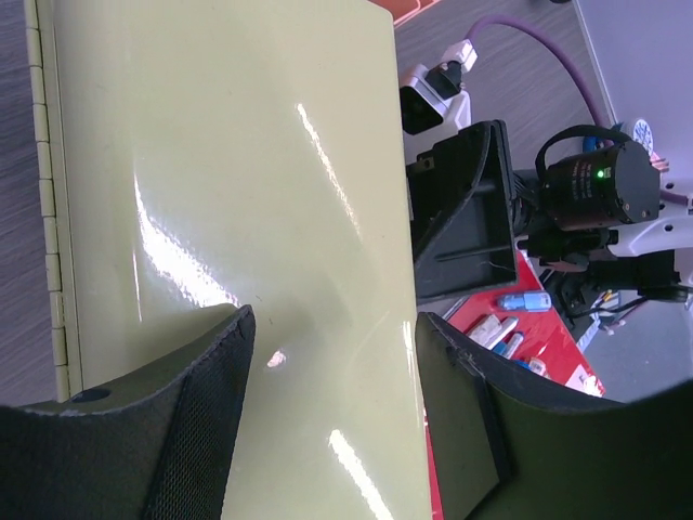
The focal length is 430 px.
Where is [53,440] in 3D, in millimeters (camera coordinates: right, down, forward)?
(-32, 19, 46)

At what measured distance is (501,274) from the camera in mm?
257

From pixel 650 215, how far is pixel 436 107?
165 mm

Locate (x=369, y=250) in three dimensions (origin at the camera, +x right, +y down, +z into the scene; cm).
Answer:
(1.0, -0.5, 19.2)

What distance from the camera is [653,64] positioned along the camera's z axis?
2.322 ft

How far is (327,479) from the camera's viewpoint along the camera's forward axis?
0.567 ft

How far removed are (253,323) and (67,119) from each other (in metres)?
0.088

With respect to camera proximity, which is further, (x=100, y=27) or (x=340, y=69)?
(x=340, y=69)

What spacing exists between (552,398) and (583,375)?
571 millimetres

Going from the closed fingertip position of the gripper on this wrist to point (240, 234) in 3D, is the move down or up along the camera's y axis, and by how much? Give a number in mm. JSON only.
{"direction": "up", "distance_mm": 28}

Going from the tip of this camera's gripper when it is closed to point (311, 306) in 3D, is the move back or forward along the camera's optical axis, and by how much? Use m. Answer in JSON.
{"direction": "forward", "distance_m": 0.023}

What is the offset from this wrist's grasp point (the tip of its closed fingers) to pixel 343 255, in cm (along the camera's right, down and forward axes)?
(0.2, -2.1, 3.3)

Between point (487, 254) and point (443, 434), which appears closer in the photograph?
point (443, 434)

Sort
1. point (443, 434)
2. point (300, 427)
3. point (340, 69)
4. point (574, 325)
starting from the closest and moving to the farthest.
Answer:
point (443, 434), point (300, 427), point (340, 69), point (574, 325)

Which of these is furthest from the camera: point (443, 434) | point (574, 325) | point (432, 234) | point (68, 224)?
point (574, 325)

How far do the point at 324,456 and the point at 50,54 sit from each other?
0.172 m

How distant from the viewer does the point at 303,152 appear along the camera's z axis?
0.568 feet

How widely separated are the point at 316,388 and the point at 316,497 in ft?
0.143

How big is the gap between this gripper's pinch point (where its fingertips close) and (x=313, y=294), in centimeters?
2.6

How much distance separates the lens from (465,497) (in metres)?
0.094

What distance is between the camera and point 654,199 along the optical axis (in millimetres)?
294

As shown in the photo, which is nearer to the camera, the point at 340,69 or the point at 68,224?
the point at 68,224

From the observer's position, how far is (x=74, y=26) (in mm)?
130

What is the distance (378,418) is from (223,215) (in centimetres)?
11.1

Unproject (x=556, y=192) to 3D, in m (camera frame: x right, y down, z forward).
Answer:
(0.151, -0.051, 0.306)

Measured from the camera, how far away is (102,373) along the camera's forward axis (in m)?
0.132

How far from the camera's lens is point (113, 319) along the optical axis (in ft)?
0.434
